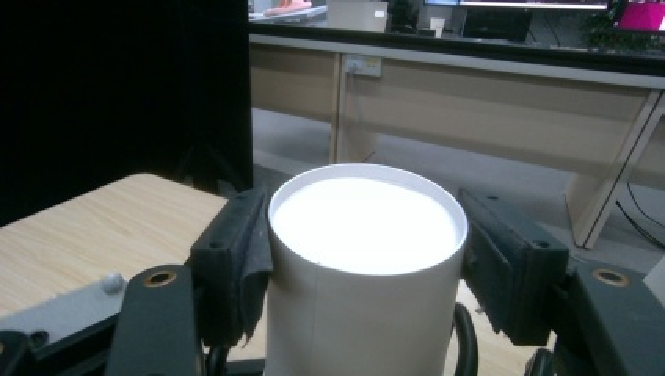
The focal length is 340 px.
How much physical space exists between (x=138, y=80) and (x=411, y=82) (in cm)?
114.4

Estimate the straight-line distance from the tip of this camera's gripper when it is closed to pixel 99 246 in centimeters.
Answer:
34.5

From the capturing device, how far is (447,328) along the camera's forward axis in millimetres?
90

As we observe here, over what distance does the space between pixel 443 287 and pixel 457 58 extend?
145.6 centimetres

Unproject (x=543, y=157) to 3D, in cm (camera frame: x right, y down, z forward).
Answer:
(86.9, -13.1, 138.6)

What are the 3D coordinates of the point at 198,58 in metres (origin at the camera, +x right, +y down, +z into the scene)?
(-0.511, -0.504, 1.305)

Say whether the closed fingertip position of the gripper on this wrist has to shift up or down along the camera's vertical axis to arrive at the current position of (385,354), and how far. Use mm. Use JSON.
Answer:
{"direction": "down", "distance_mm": 30}

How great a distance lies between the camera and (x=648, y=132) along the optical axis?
1.188 meters

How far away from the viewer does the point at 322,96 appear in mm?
1793

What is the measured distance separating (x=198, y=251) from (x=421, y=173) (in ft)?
6.782

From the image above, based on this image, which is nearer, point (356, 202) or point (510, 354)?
point (356, 202)

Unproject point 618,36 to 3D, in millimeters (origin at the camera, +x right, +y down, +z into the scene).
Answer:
(1240, -660, 1459)

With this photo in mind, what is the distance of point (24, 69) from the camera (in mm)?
1097

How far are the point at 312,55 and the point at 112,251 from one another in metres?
1.566

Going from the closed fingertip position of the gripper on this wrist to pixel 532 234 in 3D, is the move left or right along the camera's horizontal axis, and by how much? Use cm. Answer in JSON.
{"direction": "right", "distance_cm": 3.5}

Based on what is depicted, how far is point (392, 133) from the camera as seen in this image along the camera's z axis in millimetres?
1661

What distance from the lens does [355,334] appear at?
0.077m

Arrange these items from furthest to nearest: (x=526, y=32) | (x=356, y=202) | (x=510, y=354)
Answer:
(x=526, y=32) → (x=510, y=354) → (x=356, y=202)

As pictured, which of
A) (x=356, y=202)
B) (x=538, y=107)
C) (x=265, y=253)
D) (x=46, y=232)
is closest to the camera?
(x=265, y=253)

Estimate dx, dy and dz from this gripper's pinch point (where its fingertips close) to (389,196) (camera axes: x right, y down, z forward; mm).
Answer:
(9, -6, -8)

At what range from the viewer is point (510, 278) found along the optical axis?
73 millimetres

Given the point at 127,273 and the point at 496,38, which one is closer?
the point at 127,273

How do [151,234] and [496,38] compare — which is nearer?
[151,234]

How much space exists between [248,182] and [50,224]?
115.9cm

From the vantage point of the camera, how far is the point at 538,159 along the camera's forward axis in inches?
54.97

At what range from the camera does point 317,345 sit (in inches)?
3.19

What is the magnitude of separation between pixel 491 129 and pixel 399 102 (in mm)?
417
